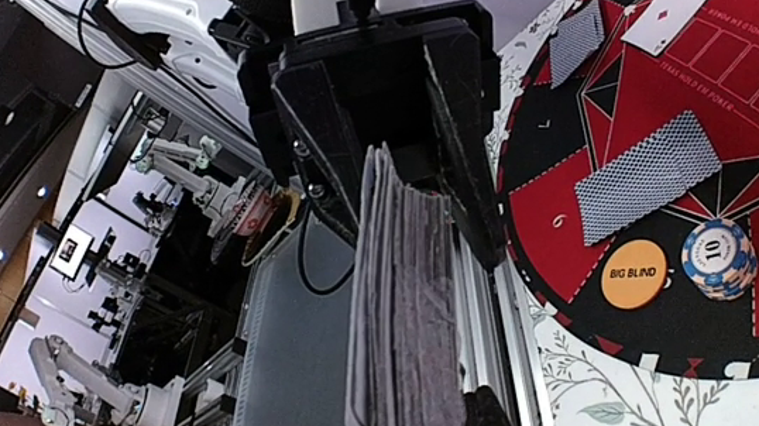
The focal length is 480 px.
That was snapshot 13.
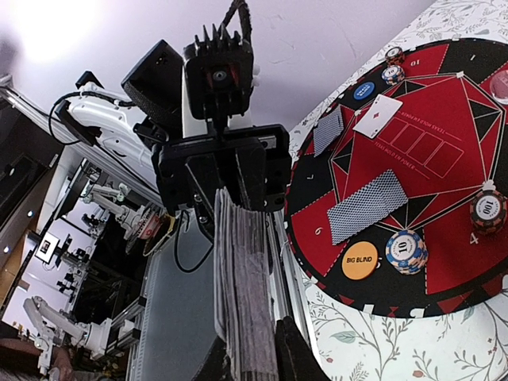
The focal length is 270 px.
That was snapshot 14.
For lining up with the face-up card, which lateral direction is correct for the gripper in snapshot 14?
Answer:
Right
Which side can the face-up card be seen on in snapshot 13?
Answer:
Right
